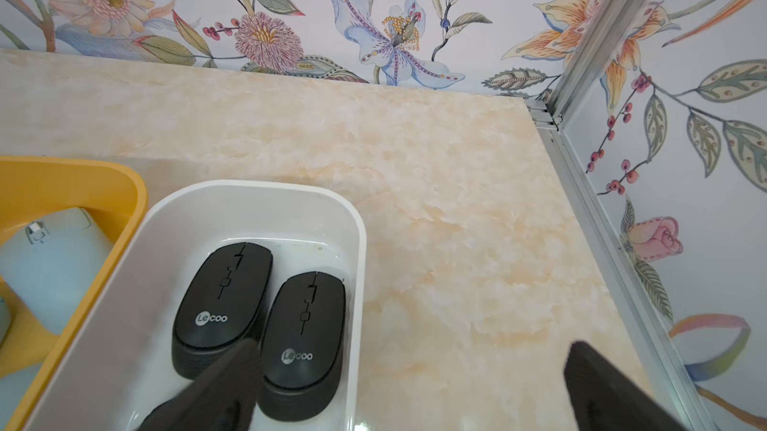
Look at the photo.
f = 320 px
(1) If the gripper were to line up with the yellow bin at pixel column 44, row 180, would it shift left or right? Tell me briefly.
Solution: Left, as far as I can tell.
(2) What lateral offset separates the white box at pixel column 117, row 377 from the gripper's fingertips? Tell me briefly.
Solution: Around 19.7 cm left.
(3) With 10 cm more along my pointing direction, would I still be short of the yellow bin at pixel column 44, row 180?
Solution: Yes
(4) gripper pushed 10 cm where it points... still short of the white box at pixel column 117, row 377?
Solution: No
(5) With 9 cm more along my pointing direction, would I still be short of the light blue mouse at pixel column 53, row 256?
Solution: Yes
(6) Gripper needs to go left or right to reach the light blue mouse at pixel column 53, row 256? Tell me briefly.
Solution: left
(7) If I want the jaws centered on the white box at pixel column 117, row 377 vertically in the wrist view, how far up or down do I go? Tell me briefly.
Solution: Roughly 11.1 cm down.
